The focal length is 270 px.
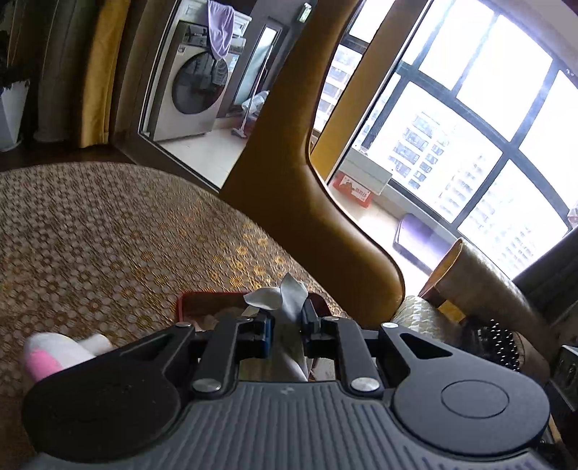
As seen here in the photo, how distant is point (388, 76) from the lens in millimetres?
738

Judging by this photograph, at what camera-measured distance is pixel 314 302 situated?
1.099 feet

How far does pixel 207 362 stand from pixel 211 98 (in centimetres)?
212.2

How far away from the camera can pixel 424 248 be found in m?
2.071

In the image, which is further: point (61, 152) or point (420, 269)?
point (420, 269)

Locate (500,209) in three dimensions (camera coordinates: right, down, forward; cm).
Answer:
(203.6, -30.7, 197.9)

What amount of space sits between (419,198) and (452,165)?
0.463 meters

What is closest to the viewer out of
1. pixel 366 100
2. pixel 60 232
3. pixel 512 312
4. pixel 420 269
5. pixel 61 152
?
pixel 60 232

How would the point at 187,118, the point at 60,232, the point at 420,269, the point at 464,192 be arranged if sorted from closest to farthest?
1. the point at 60,232
2. the point at 187,118
3. the point at 420,269
4. the point at 464,192

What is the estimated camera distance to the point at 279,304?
12.3cm

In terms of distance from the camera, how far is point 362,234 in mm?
748

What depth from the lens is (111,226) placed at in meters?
0.360

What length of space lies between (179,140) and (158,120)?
0.311 m

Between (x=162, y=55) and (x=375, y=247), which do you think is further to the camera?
(x=162, y=55)

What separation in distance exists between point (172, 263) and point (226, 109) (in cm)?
212.3

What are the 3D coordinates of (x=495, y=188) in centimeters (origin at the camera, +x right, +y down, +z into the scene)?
(193.9, -49.3, 192.9)

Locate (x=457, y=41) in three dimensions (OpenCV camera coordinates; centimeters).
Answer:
(149.0, -175.2, 150.1)

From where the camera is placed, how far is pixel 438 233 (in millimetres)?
2298

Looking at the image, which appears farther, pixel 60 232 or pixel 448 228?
pixel 448 228

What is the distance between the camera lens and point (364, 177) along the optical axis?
7.103 feet

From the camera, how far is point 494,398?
44 mm

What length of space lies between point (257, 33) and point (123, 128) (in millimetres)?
1305

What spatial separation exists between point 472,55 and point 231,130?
235.6 cm
